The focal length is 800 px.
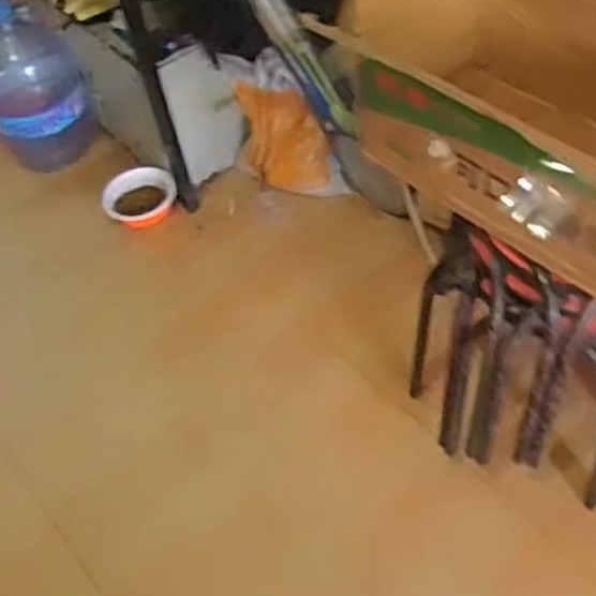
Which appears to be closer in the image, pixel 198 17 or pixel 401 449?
pixel 401 449

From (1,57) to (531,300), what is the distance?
1.373m

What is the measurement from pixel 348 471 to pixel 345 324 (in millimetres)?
351

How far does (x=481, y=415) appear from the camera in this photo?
129.0 centimetres

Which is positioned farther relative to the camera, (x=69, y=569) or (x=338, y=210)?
(x=338, y=210)

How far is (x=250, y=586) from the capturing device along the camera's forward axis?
1.354 metres

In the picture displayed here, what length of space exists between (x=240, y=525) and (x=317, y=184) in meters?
0.827

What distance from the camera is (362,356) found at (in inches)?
63.55

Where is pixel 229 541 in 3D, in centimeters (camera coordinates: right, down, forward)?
(-10.8, 38.8, 139.9)

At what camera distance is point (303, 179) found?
74.91 inches

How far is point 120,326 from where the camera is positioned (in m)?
1.739

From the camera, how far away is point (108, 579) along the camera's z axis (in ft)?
4.632

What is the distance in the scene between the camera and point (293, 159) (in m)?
1.871

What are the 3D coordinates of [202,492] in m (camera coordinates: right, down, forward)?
(-0.161, 0.324, 1.455)

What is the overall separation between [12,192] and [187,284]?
59.6 cm

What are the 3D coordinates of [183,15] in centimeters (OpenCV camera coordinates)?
(-23.5, -57.9, 157.7)

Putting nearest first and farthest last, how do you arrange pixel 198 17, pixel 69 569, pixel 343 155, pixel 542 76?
pixel 542 76 < pixel 69 569 < pixel 198 17 < pixel 343 155

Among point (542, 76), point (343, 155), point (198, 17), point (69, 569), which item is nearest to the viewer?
point (542, 76)

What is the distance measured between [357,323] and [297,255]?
0.235 metres

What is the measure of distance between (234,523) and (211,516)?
4.4 cm

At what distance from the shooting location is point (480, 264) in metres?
1.185

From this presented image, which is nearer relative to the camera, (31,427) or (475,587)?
(475,587)

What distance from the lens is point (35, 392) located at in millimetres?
1675
